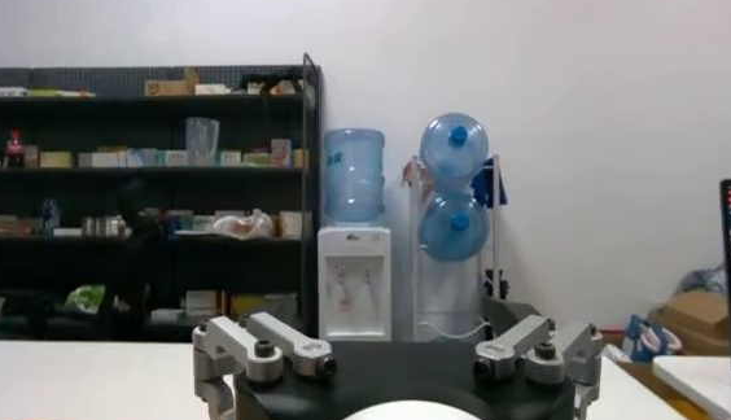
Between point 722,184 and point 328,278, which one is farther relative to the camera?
point 328,278

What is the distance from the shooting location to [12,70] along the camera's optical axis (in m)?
2.14

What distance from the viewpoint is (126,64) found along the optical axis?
213.8 cm

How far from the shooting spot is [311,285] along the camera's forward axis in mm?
1908

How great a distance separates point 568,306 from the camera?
2084mm

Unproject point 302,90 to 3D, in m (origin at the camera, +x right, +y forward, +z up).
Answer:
(-0.267, 1.808, 0.509)

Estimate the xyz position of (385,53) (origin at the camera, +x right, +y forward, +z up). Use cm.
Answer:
(9.8, 206.8, 76.2)

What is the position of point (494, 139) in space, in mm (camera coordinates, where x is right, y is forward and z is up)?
(628, 2062, 344)

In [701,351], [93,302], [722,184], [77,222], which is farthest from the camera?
[77,222]

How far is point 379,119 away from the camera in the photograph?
2.09m

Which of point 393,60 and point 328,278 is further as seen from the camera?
point 393,60

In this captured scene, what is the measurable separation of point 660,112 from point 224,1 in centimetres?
219.1

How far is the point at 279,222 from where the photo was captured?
192.1 cm

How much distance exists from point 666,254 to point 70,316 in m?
2.76

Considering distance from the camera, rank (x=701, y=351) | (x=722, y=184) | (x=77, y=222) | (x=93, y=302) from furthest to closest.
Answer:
(x=77, y=222)
(x=93, y=302)
(x=701, y=351)
(x=722, y=184)

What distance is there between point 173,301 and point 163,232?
2.160 ft

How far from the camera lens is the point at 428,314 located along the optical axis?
82.65 inches

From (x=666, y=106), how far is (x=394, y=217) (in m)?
1.41

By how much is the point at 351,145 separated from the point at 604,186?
1.26 metres

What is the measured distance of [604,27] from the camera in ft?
6.58

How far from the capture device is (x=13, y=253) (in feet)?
6.83

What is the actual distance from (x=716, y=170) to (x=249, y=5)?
7.899 feet

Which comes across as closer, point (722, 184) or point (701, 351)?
point (722, 184)
